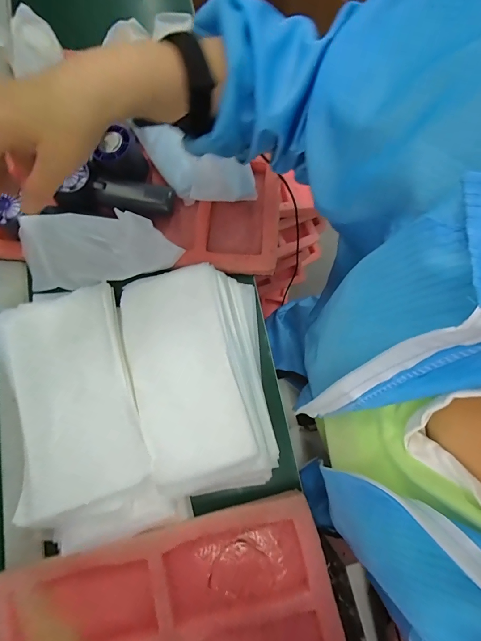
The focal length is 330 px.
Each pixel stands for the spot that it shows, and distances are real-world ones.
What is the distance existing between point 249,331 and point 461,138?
281 millimetres

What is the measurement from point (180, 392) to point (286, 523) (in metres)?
0.183

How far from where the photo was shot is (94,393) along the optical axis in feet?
1.195

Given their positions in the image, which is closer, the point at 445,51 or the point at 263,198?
the point at 445,51

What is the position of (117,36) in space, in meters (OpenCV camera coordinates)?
(-0.159, -0.369, 0.422)

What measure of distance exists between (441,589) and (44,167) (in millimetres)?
384

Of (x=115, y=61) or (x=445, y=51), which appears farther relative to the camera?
(x=115, y=61)

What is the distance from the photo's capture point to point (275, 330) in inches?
22.26

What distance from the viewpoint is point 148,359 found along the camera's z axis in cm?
39.1

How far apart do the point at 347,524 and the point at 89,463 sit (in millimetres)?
258

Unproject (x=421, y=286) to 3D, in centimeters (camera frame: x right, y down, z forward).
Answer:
(10.8, -2.0, 19.4)

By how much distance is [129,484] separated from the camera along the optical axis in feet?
1.132

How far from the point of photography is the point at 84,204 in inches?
15.73

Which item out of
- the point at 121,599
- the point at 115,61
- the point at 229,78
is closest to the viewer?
the point at 115,61

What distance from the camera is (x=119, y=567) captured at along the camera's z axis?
33.1 cm

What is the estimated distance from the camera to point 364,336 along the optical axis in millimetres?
241

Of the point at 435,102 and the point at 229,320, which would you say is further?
the point at 229,320

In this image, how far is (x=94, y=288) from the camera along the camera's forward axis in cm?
40.1

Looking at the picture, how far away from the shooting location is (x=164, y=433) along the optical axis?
355mm

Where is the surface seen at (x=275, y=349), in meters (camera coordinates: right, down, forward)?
(0.058, 0.048, 0.539)

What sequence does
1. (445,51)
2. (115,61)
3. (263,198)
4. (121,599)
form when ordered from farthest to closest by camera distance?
(263,198), (121,599), (115,61), (445,51)

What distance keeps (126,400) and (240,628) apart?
25.9 centimetres

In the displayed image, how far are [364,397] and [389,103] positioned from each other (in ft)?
0.651
